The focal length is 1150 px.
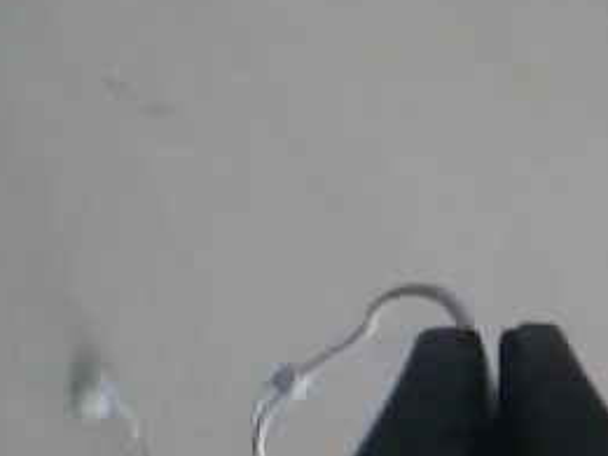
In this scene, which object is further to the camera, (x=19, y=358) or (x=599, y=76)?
(x=599, y=76)

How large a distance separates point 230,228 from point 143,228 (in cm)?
4.1

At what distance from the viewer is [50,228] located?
579 millimetres

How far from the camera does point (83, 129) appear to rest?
60.5 centimetres

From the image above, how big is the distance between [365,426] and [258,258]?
0.323ft

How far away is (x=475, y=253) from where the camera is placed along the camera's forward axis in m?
0.609

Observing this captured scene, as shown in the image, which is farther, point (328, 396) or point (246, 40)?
point (246, 40)

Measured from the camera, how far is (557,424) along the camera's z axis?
95mm

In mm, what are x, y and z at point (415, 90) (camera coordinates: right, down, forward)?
(62, -78, 651)

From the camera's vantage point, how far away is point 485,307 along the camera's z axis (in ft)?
1.951

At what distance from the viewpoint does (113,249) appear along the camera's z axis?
578 mm

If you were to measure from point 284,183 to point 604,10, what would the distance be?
0.248m

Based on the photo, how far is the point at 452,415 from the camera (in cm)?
9.9

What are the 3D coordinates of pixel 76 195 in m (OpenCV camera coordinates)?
(-0.110, -0.017, 0.588)

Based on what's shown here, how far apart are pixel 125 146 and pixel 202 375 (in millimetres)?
127

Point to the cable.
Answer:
(358,337)

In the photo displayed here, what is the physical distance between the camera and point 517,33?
0.684 m

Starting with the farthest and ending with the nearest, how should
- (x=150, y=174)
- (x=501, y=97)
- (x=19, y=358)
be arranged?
(x=501, y=97)
(x=150, y=174)
(x=19, y=358)
